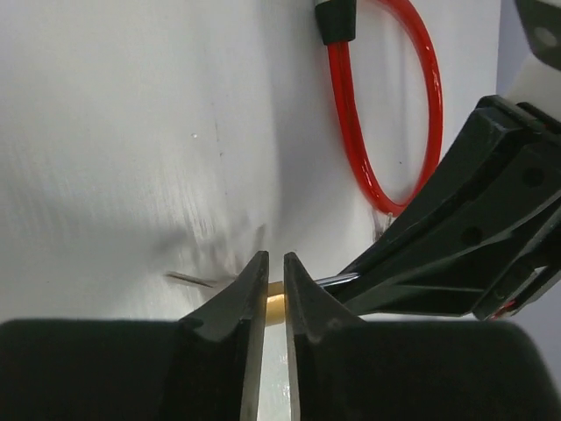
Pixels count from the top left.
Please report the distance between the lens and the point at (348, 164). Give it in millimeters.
Its depth is about 247mm.
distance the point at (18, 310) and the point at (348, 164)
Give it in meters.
roughly 0.203m
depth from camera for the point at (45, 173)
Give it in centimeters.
Roughly 11.1cm.
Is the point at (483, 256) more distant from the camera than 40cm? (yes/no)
no
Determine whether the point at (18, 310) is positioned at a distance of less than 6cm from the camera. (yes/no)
no
